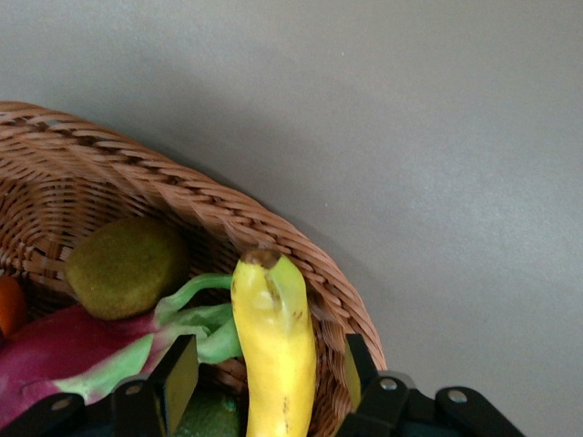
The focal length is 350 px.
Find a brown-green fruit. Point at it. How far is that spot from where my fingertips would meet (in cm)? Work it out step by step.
Where the fingertips would meet: pixel (270, 348), depth ≈ 16.4 cm
Brown-green fruit: pixel (130, 263), depth ≈ 19.9 cm
Ahead = object depth - fingertip depth = 19.9 - 16.4 = 3.5 cm
Right of the fingertips ≈ -8.1 cm
Down from the fingertips ≈ -3.5 cm
Total distance = √(ahead² + right² + down²) = √(3.5² + (-8.1)² + (-3.5)²) = 9.5 cm
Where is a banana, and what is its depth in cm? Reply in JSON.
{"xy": [268, 286], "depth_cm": 15.6}
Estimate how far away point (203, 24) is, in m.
0.23
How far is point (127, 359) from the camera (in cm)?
17.7
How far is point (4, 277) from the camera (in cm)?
24.0
